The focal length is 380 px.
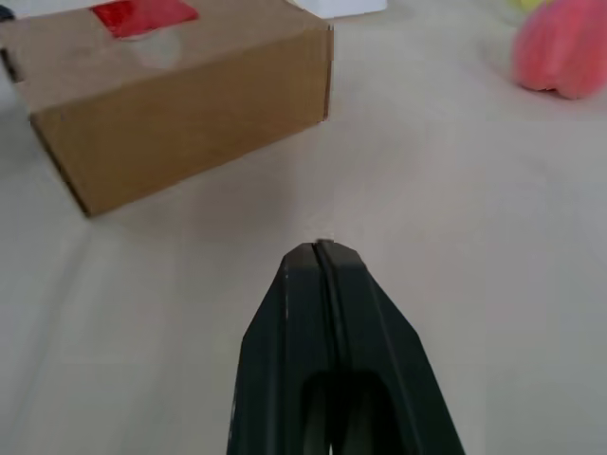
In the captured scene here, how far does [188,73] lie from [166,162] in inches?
1.94

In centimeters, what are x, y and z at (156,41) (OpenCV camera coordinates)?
(-7.4, -9.8, 19.3)

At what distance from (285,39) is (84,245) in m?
0.150

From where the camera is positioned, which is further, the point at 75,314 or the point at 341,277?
the point at 75,314

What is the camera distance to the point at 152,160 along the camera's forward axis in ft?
0.644

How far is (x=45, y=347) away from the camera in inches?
5.84

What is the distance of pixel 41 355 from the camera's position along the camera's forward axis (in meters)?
0.146

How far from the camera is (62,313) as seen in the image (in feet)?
0.520

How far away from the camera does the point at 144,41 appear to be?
193 millimetres

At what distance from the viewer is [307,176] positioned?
0.216 m

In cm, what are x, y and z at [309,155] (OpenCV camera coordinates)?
(0.7, -4.4, 22.9)

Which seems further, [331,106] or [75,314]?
[331,106]

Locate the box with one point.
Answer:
[190,103]

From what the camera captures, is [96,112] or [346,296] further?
[96,112]

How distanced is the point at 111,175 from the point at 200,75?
6.8 cm

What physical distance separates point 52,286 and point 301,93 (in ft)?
0.556

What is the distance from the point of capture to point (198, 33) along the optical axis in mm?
199

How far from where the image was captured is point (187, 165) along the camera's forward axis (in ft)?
0.693
